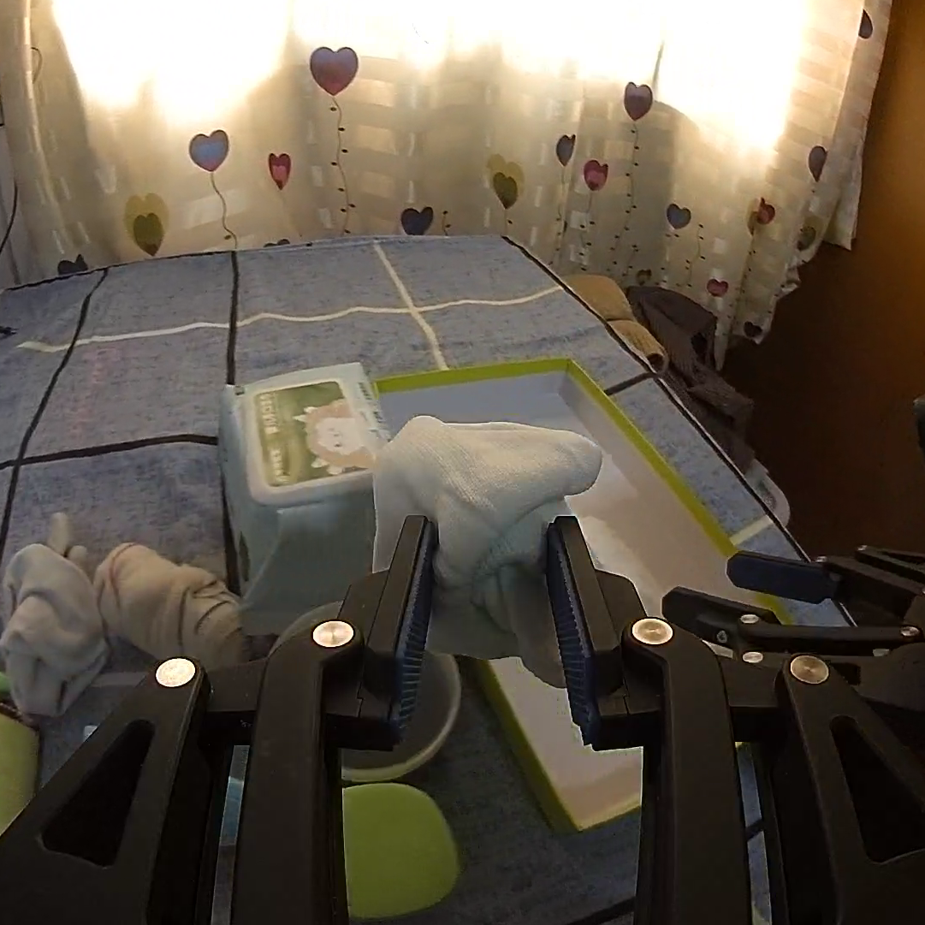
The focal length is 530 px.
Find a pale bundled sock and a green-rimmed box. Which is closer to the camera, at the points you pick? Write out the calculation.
Pale bundled sock: at (490, 487), depth ≈ 11.4 cm
Green-rimmed box: at (648, 529), depth ≈ 31.0 cm
Comparison: 11.4 < 31.0
Closer to the camera: pale bundled sock
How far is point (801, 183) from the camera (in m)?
0.73
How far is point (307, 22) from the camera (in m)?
0.48
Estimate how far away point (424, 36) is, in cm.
52.6
